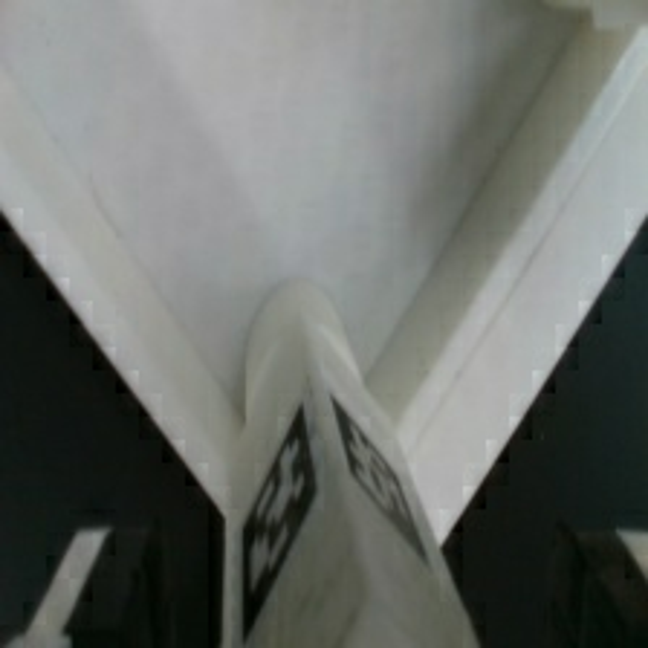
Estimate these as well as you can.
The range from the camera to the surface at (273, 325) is 0.132 metres.
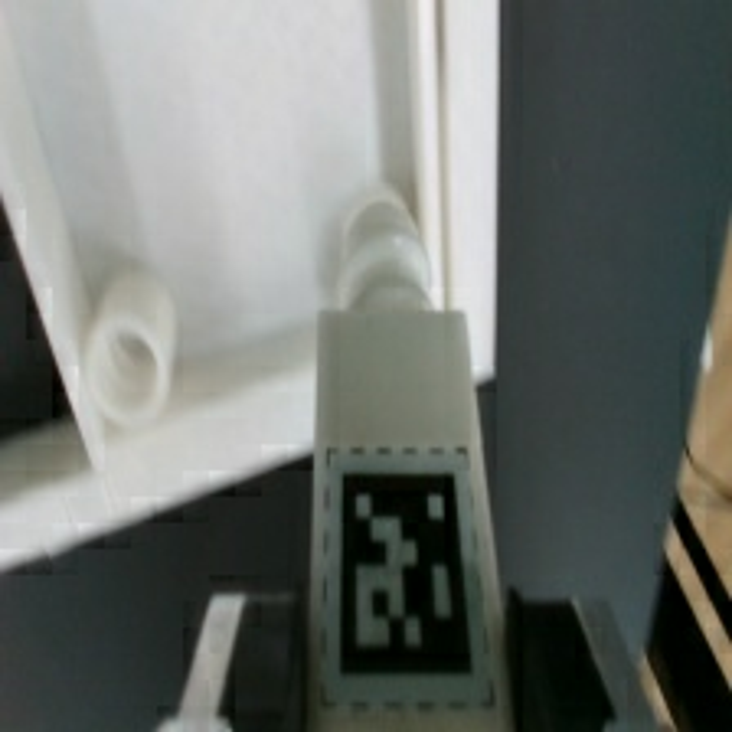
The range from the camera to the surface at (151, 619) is 0.326 metres.
